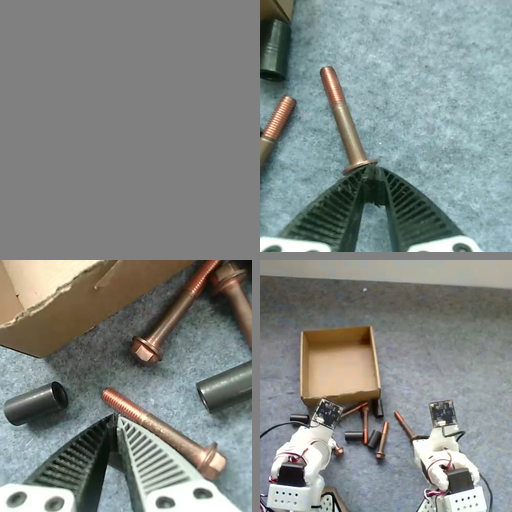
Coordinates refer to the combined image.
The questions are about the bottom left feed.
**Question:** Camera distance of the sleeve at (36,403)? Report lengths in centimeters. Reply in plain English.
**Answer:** Maybe 13.7 centimeters.

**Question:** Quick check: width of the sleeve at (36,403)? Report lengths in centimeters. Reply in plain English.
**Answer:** Best guess: 1.7 centimeters.

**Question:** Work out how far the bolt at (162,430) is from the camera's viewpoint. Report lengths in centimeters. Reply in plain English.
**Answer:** 12.7 centimeters, roughly.

